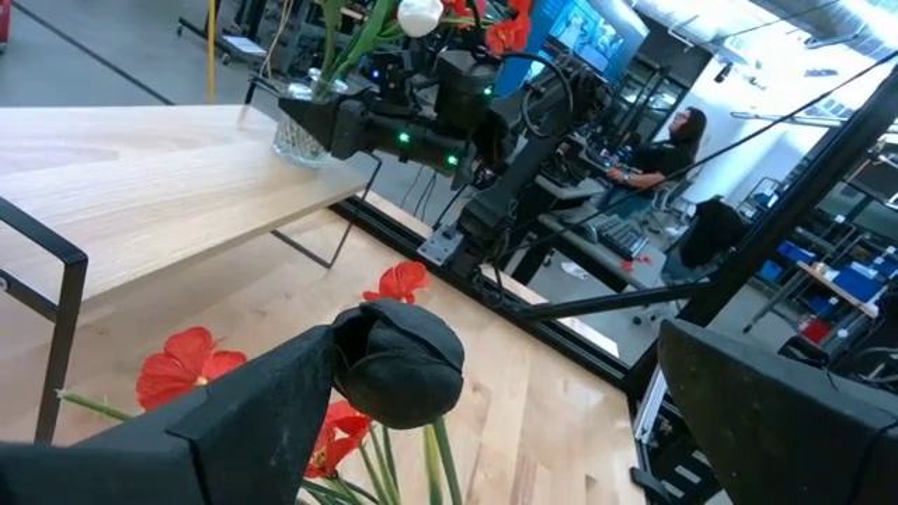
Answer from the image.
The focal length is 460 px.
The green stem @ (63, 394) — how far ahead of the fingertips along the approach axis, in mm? 121
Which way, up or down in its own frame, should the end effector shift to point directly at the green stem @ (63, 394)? down
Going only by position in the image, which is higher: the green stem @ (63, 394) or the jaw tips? the jaw tips
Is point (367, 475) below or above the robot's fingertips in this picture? below
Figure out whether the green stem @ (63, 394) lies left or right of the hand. left
